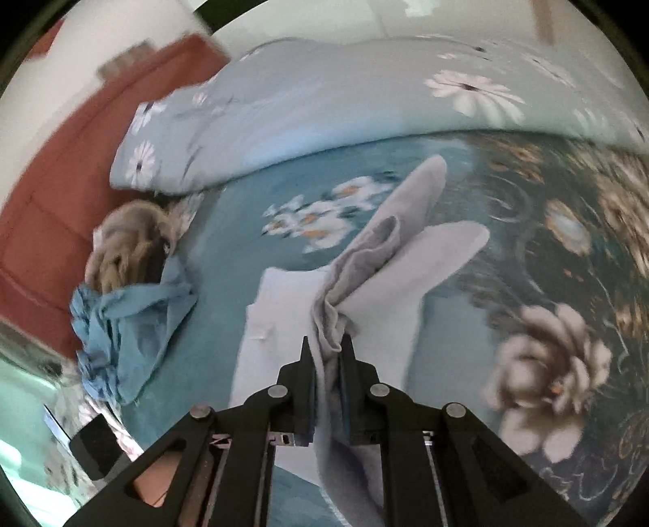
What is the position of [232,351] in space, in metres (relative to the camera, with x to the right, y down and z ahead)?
(-0.129, 0.105, 0.325)

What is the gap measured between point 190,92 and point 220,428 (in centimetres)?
108.5

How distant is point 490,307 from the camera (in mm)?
209

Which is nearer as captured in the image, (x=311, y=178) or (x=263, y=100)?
(x=311, y=178)

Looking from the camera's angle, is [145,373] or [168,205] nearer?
[145,373]

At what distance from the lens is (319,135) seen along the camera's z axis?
435mm

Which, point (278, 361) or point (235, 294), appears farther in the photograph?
point (235, 294)

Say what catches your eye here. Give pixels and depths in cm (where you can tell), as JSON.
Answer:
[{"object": "red-brown headboard", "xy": [48, 194]}, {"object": "crumpled blue garment", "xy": [125, 324], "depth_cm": 35.3}]

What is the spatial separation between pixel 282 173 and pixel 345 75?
389 millimetres

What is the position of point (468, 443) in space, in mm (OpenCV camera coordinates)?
(40, 46, 48)

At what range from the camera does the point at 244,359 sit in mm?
271

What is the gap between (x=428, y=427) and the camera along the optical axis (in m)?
0.061

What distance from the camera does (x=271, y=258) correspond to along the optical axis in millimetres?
381

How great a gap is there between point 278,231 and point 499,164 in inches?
14.92

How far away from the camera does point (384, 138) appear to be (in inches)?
15.77

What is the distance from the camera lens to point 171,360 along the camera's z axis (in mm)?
365

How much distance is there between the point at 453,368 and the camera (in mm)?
200

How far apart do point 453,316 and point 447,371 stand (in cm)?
5.6
